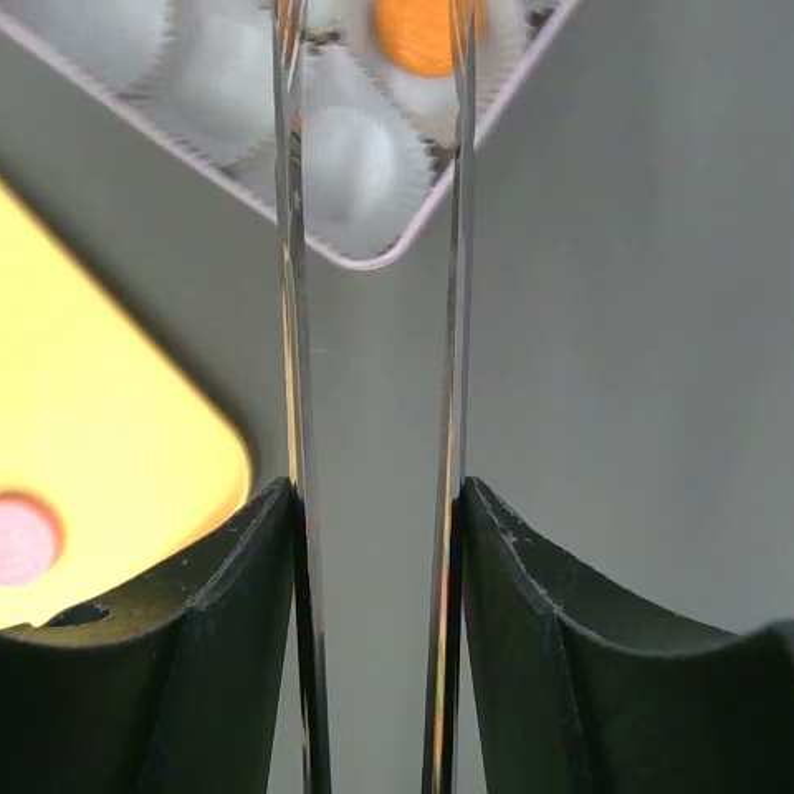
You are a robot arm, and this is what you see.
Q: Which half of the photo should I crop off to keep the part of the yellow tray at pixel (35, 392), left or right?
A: Right.
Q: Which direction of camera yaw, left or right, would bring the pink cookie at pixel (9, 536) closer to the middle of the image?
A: Left.
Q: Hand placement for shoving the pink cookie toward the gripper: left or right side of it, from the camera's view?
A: Left.
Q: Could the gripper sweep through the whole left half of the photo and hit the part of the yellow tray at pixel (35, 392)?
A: Yes.
